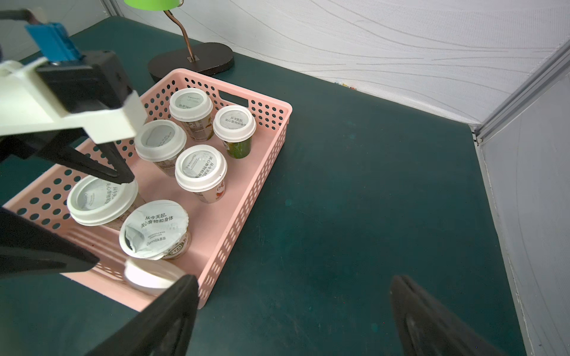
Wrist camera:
> As a diptych made by cutting this image in two, which panel omits the lid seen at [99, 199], right or left?
right
> To increase the gap between the yogurt cup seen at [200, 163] and the lid by moving only the yogurt cup, do I sweep it right or left in the image?
right
> Swiping the yogurt cup toward the gripper: left or right, from the camera's view?
right
